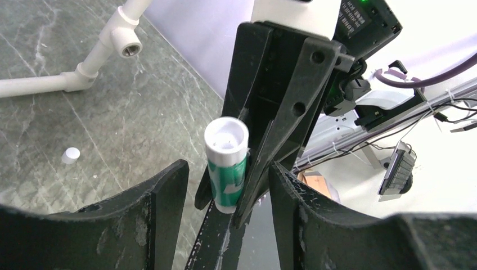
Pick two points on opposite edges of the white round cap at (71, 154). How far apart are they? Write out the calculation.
True span ≈ 2.8 cm
Opposite edges: (64, 162), (77, 148)
Apparent span = √((77 − 64)² + (162 − 148)²) = 19 px
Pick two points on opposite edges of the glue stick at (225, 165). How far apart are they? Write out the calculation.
True span ≈ 1.8 cm
Opposite edges: (207, 165), (245, 165)
Apparent span = 245 − 207 = 38 px
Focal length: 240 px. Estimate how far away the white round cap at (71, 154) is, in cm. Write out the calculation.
Distance from the camera = focal length × true span ÷ apparent span = 240 × 2.8 ÷ 19 = 35.4 cm
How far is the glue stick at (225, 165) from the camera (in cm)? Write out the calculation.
Distance from the camera = focal length × true span ÷ apparent span = 240 × 1.8 ÷ 38 = 11.4 cm
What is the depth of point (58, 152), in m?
0.376
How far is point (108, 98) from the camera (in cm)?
49.0
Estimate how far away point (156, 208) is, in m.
0.082
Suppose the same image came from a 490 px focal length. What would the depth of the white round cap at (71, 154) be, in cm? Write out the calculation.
Distance from the camera = focal length × true span ÷ apparent span = 490 × 2.8 ÷ 19 = 72.2 cm
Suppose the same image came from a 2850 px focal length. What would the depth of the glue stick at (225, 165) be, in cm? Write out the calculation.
Distance from the camera = focal length × true span ÷ apparent span = 2850 × 1.8 ÷ 38 = 135.0 cm
